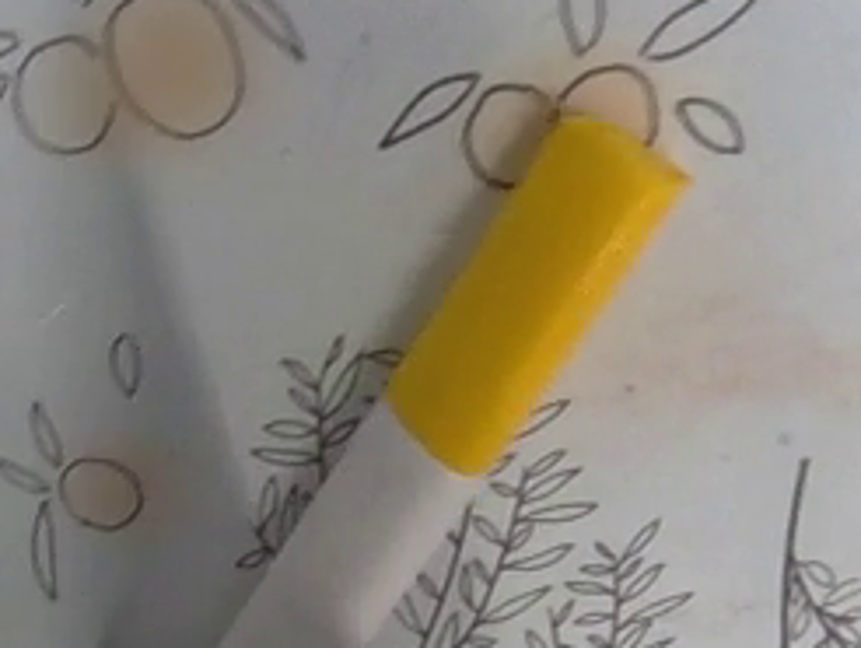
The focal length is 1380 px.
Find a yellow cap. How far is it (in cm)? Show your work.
Location: (593, 197)
Edges: (429, 449), (632, 139)
Apparent size = sqrt((632 - 429)**2 + (449 - 139)**2) = 371 px
Real size ~ 3.2 cm
Distance from the camera = focal length * real size / apparent size = 1380 * 3.2 / 371 = 11.9 cm
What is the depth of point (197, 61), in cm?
11.5
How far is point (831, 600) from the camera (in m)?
0.142
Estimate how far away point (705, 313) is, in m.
0.125
